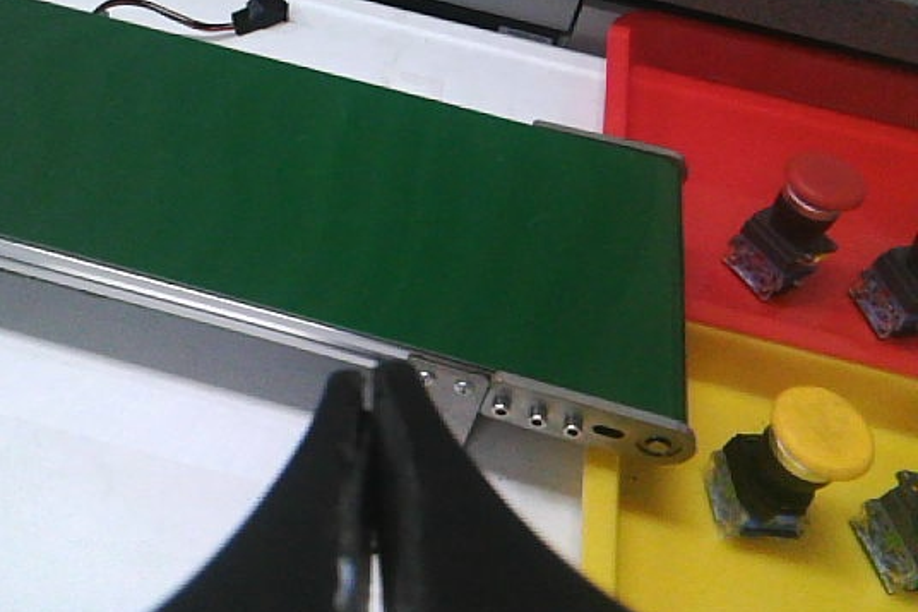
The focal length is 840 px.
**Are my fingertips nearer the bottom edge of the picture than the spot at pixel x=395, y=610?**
No

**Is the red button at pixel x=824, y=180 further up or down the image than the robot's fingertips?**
Up

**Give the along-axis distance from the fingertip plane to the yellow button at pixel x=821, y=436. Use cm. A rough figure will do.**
17 centimetres

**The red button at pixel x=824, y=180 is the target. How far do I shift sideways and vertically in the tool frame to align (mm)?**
Right by 217 millimetres / down by 63 millimetres

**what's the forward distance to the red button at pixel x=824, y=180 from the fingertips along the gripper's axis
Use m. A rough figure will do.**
0.29 metres

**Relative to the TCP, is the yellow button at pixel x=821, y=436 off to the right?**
Yes

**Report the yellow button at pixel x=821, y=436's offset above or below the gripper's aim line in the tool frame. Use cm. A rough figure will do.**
Down by 12 centimetres

